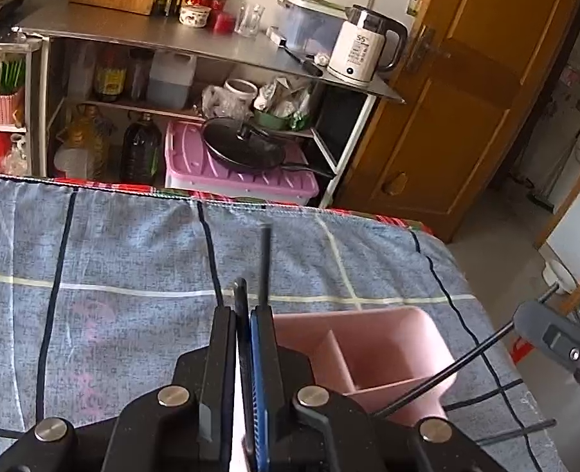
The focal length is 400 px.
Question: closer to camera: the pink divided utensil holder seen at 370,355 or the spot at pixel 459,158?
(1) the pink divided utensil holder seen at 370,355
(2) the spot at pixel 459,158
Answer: 1

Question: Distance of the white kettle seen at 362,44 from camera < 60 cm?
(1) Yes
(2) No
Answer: 2

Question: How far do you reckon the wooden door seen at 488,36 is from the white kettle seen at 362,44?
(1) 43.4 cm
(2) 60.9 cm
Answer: 2

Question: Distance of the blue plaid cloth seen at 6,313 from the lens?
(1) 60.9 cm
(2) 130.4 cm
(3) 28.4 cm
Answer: 3

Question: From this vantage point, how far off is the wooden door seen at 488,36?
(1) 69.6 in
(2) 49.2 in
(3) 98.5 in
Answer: 2

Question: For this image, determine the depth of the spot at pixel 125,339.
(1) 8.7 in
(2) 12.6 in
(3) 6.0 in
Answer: 2

